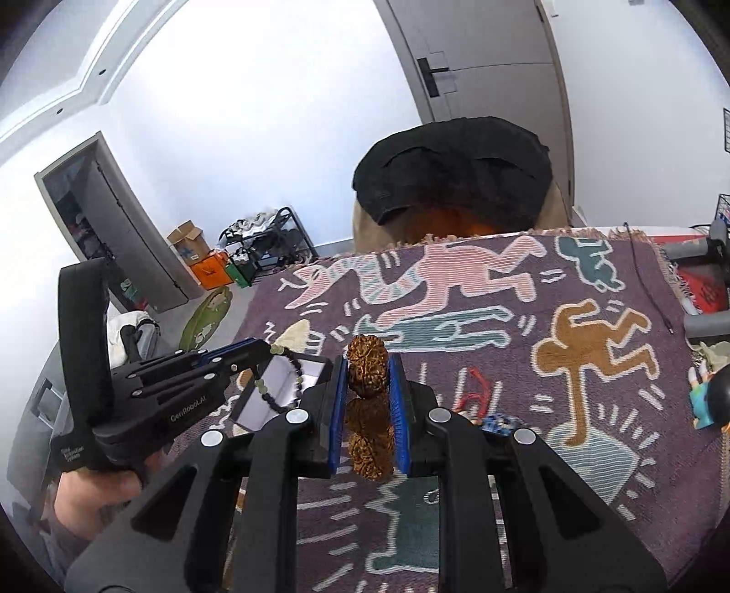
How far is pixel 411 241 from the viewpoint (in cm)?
62.1

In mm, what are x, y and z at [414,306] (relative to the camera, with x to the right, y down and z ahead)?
(73, 20, 409)

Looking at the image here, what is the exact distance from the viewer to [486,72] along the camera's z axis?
103.2 cm

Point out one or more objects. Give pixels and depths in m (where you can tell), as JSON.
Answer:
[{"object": "brown seed bracelet", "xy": [367, 365]}, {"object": "patterned cloth", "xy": [570, 365], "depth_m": 0.247}]

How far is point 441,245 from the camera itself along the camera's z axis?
44.9cm

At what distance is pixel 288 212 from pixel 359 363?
6.274 feet

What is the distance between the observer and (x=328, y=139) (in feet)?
4.973

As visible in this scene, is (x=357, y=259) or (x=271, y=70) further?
(x=271, y=70)

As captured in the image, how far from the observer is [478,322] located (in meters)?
0.343

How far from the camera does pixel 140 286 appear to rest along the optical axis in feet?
8.353

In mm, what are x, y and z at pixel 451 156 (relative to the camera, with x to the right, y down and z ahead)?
(191, -304, 556)

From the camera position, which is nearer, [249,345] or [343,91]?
[249,345]

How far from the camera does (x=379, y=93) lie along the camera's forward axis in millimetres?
1264

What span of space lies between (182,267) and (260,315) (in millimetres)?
2467

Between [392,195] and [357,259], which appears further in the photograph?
[392,195]

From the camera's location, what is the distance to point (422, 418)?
82 mm

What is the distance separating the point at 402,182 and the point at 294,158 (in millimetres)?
1350

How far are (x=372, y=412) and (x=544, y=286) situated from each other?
0.339 meters
